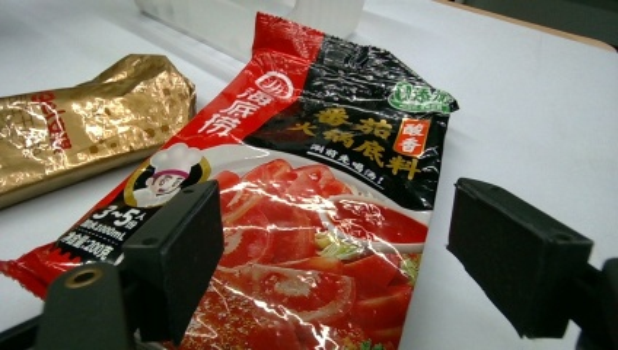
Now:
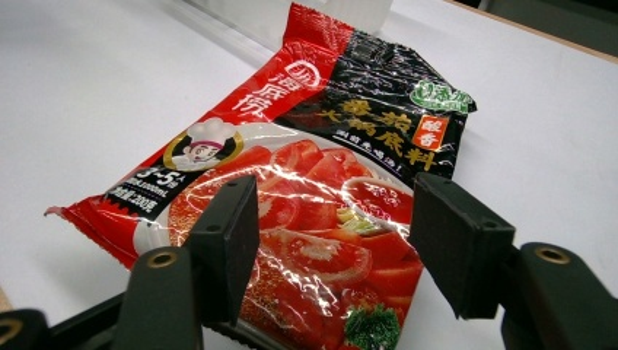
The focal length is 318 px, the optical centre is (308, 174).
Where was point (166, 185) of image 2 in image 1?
[124, 226]
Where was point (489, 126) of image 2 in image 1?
[472, 123]
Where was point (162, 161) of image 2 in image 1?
[123, 196]
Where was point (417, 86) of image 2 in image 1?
[395, 89]
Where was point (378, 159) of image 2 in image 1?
[357, 173]
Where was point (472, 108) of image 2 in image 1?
[454, 107]
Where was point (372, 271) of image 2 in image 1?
[356, 303]
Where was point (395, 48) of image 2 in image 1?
[369, 51]
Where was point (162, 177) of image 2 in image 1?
[120, 216]
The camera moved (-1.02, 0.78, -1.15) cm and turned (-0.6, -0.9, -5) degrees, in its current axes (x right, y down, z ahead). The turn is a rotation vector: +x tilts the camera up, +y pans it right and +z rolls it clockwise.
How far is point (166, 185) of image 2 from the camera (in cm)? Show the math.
Match in image 1: (124, 226)
Lens distortion: small
With the camera's turn undone = (124, 226) rotated by (0.6, 0.9, 5) degrees = (127, 206)
Shift in x = 127 - 166 = -39 px
Pixels from centre = 127 - 308 = -181 px
Depth = (focal length · move right - pixels from centre · move ahead) / shift = (318 · (-1.02) - (-181) · (-1.15)) / (-39) = (-324.36 - 208.15) / (-39) = -532.51 / (-39) = 13.7 cm
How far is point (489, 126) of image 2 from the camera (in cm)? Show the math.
Match in image 1: (472, 123)
Lens distortion: small
With the camera's turn undone = (472, 123) rotated by (0.6, 0.9, 5) degrees = (483, 134)
Shift in y = 134 - 126 = 8 px, too small to triangulate
Depth ≈ 24.9 cm
